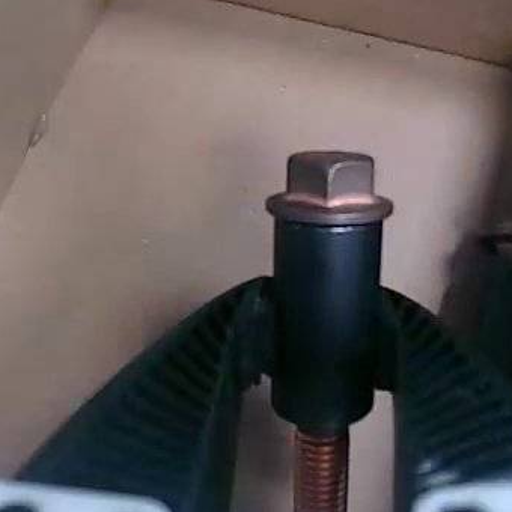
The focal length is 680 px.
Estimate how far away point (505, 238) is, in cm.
16.4
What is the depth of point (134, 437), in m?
0.090
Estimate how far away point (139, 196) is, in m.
0.185
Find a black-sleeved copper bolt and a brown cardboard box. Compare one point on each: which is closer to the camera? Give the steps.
Black-sleeved copper bolt: pixel (329, 213), depth: about 11.6 cm
Brown cardboard box: pixel (148, 20), depth: about 20.7 cm
Comparison: 11.6 < 20.7
Closer: black-sleeved copper bolt
